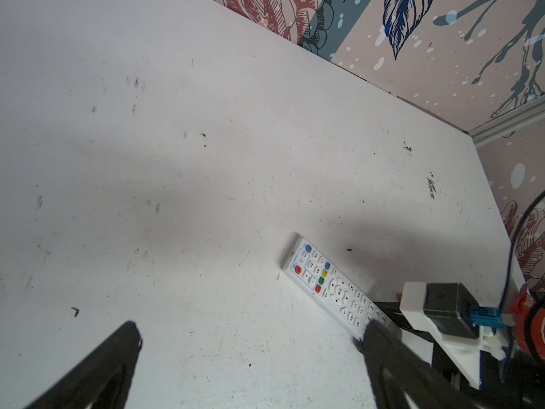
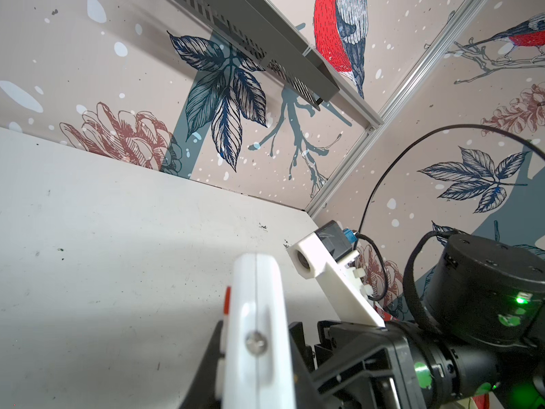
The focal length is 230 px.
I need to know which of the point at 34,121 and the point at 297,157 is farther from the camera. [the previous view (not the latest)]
The point at 297,157.

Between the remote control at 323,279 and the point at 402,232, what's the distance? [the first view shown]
0.215 m.

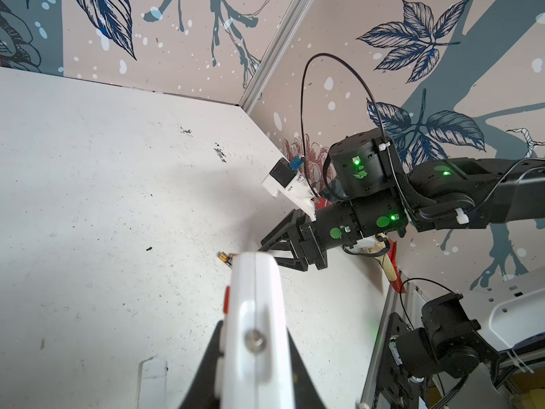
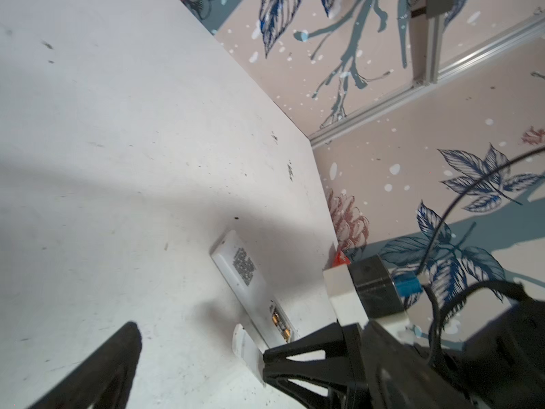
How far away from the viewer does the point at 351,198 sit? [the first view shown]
0.393 m.

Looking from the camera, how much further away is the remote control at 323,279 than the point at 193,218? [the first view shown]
0.046 m.

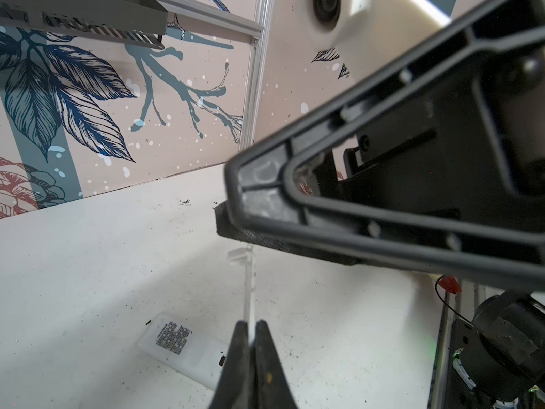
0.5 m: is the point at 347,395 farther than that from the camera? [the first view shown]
No.

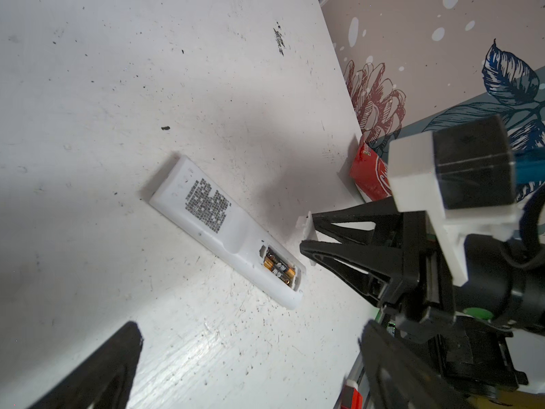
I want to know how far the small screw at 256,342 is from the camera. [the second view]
0.058 m.

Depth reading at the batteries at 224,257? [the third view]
0.354 m.

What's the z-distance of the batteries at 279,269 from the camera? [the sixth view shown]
0.237 m.

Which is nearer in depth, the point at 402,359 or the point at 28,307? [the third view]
The point at 28,307.

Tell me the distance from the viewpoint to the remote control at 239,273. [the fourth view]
0.278 m.

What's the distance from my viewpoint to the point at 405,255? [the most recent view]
0.167 m.

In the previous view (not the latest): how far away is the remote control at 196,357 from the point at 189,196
0.410 m.

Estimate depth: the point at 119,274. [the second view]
0.306 m.

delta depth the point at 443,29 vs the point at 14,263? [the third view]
0.360 m.

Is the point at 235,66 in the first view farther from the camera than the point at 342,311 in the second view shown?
Yes.

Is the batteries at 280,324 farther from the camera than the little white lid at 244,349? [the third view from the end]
Yes.

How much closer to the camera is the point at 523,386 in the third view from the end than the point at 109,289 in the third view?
0.087 m.

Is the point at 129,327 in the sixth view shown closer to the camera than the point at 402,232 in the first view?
Yes.

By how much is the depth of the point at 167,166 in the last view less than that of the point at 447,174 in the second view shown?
0.537 m.

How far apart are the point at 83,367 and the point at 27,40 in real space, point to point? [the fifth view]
0.526 m.

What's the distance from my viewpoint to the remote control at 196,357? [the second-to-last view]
0.283 m.

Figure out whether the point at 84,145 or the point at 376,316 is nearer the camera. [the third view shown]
The point at 84,145.

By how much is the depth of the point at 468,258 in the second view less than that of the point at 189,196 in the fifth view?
0.433 m.

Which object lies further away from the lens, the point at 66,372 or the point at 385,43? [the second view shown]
The point at 385,43.

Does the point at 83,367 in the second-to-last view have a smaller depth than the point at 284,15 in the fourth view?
Yes.

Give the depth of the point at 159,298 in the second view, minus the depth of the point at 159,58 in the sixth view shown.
0.113 m.

